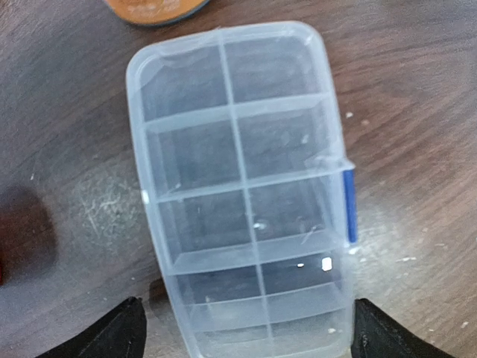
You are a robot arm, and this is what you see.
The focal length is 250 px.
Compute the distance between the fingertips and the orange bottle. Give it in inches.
5.0 inches.
